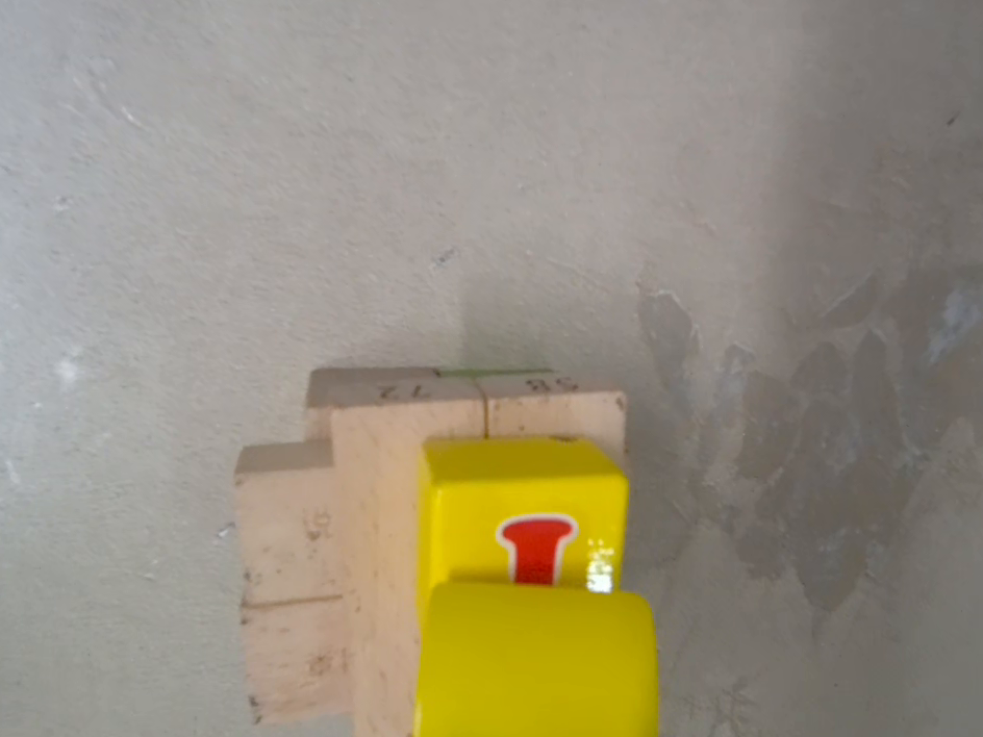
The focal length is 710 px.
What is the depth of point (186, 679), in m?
0.176
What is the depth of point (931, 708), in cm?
24.6
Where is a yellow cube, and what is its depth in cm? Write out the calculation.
Position in the image: (525, 501)
Endpoints: (421, 525), (625, 521)
Size in the image = √((625 − 421)² + (525 − 521)²) = 204 px
Physical size ≈ 3.0 cm
Distance = focal length × physical size / size in the image = 710 × 3.0 / 204 = 10.4 cm
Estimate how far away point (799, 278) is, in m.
0.189
